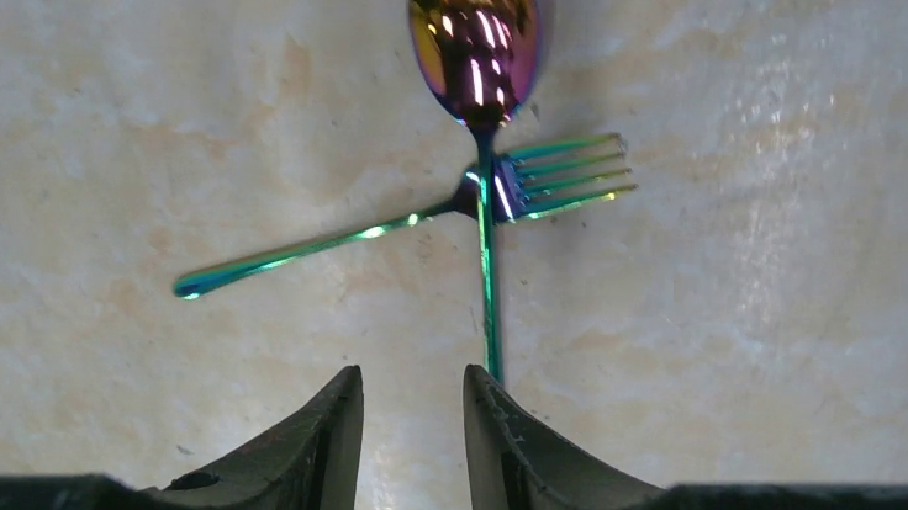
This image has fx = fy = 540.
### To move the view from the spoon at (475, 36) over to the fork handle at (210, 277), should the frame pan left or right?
left

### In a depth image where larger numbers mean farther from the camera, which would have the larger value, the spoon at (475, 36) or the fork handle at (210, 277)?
the fork handle

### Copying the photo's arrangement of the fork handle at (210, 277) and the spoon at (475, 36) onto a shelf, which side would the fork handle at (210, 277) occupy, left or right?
left

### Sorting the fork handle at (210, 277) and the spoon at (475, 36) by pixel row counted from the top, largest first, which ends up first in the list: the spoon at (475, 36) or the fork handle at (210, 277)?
the fork handle

